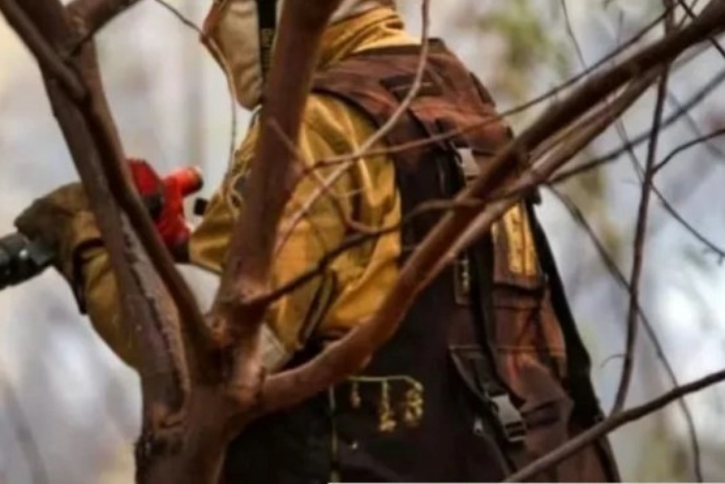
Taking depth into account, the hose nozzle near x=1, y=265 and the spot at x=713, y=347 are 4.6 ft apart.
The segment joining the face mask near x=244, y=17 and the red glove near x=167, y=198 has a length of 0.9 ft.
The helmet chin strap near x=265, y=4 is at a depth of 10.9 ft.
